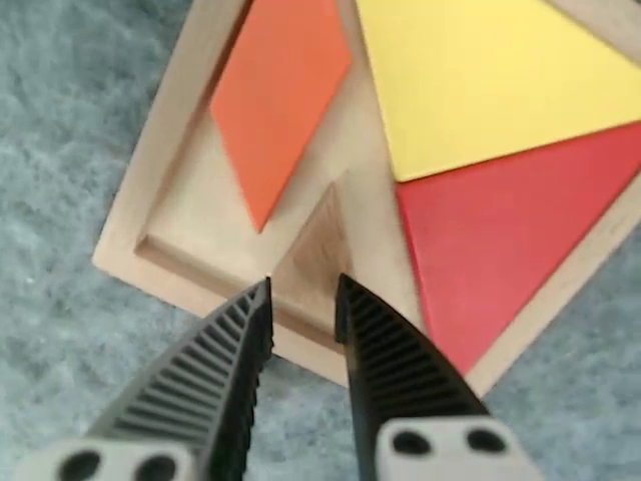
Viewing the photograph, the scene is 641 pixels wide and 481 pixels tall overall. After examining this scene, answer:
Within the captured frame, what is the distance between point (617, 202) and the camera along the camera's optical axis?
0.355 feet

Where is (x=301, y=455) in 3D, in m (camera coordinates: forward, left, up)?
(0.154, 0.003, -0.074)

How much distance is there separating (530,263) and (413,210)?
0.112ft

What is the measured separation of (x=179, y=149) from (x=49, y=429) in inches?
4.48

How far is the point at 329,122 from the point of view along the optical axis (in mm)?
110

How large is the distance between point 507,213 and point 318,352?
0.206 feet

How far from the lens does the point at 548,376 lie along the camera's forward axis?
5.33 inches

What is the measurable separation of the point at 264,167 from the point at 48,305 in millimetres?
80

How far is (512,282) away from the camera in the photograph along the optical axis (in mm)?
121

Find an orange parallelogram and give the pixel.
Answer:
[280,99]

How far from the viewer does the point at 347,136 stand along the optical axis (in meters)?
0.111

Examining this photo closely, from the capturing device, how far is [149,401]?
83mm

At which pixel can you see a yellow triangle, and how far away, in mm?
(480, 80), 103 mm

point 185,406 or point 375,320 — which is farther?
point 375,320

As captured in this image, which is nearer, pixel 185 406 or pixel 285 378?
pixel 185 406

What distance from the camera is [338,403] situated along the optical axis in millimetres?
142

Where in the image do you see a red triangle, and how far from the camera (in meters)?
(501, 241), 0.116 meters

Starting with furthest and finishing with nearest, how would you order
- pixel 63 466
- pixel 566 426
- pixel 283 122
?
1. pixel 566 426
2. pixel 283 122
3. pixel 63 466

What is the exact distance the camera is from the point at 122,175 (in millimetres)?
119

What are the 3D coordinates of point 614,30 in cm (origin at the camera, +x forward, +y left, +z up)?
(9.5, -6.4, 4.3)
